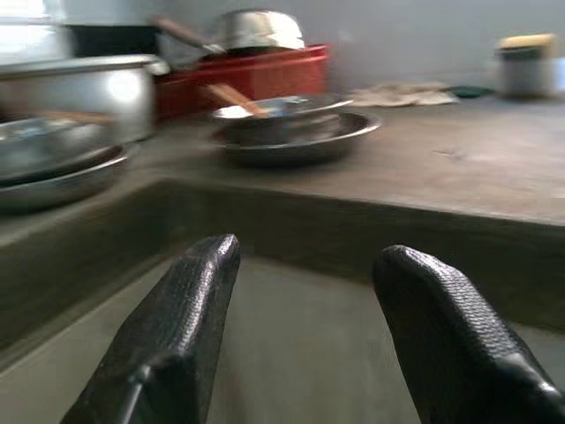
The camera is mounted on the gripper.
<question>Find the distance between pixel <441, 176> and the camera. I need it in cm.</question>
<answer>29.4</answer>
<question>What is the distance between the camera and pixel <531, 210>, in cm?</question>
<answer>22.3</answer>
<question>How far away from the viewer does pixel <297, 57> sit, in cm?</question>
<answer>61.2</answer>
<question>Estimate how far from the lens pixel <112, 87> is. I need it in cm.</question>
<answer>49.0</answer>
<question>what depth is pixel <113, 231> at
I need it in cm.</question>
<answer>33.1</answer>
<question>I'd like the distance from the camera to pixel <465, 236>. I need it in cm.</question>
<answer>23.3</answer>
